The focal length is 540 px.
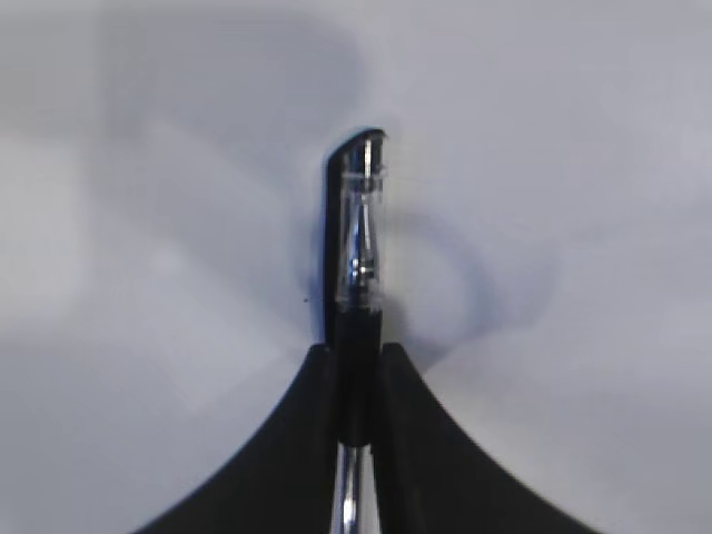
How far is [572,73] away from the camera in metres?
0.107

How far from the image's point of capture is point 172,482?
0.142m

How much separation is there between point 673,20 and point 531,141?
33mm

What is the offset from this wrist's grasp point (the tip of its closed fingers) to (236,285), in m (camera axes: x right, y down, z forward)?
(-0.027, -0.016, 0.007)

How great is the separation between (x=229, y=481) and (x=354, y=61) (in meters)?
0.082

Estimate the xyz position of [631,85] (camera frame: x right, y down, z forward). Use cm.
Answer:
(5.2, -3.1, 10.5)

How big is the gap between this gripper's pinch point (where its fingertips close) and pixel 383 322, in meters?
0.011

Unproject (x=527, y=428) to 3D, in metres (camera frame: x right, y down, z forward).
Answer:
(0.038, 0.041, 0.123)

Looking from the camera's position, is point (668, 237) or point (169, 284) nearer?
point (668, 237)

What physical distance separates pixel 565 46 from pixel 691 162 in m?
0.033

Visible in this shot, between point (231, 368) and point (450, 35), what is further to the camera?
point (231, 368)

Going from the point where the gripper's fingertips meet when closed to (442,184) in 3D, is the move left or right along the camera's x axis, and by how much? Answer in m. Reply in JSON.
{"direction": "right", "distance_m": 0.019}

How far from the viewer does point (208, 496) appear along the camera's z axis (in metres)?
0.066

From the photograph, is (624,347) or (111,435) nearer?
(624,347)

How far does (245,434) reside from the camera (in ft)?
0.446

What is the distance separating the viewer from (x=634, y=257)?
0.112 meters

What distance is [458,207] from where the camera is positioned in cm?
11.6

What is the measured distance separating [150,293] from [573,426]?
0.102 metres

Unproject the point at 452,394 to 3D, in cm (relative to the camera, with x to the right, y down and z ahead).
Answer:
(2.1, 3.4, 12.4)

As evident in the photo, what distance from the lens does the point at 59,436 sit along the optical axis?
5.72 inches

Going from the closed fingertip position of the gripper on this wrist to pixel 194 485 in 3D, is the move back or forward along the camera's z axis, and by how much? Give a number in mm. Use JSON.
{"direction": "forward", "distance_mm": 20}

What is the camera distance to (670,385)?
116 millimetres

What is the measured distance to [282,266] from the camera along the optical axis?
4.93 inches

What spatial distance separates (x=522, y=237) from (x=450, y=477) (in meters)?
0.059

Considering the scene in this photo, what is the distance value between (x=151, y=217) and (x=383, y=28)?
67 millimetres
